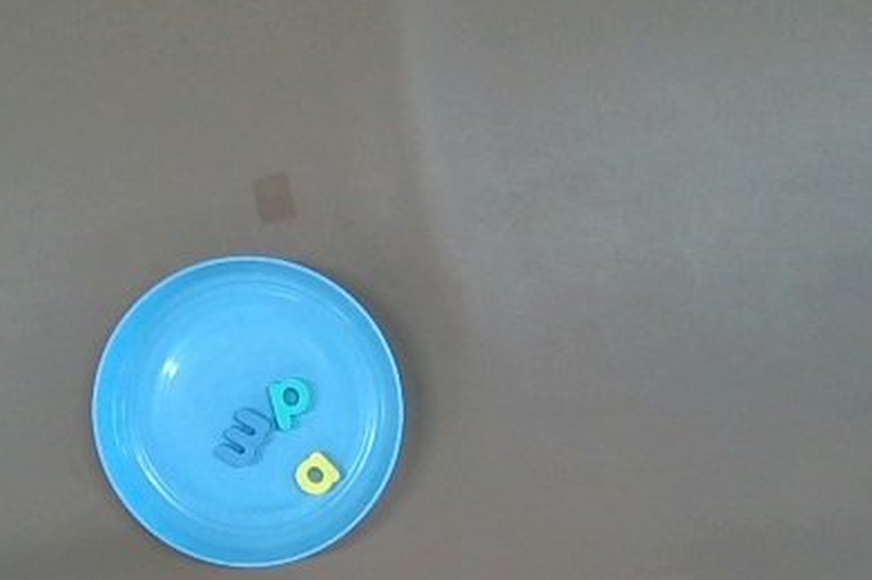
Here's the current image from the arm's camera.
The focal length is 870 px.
Q: What's the range from the camera to the blue plate located at (235,326) in centimetres? Round it. Reply in plain English.
A: 56 centimetres from the camera.
Q: will need to grip the blue plate located at (235,326), how wide is it
[centimetres] Round it. Reply in plain English.
A: My estimate is 20 centimetres.
